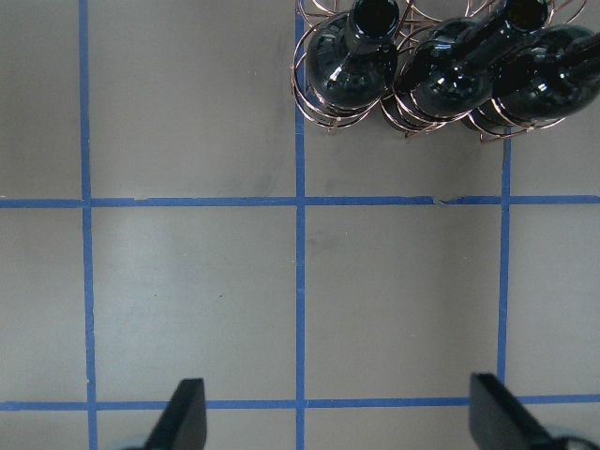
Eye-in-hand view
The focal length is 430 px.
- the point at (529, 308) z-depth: 509mm
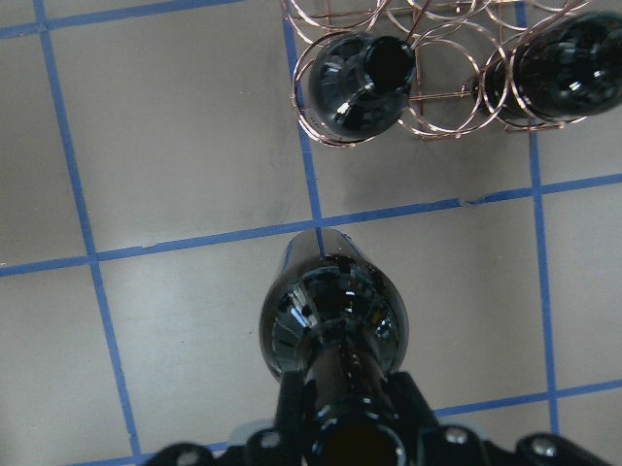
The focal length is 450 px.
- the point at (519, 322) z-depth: 503mm
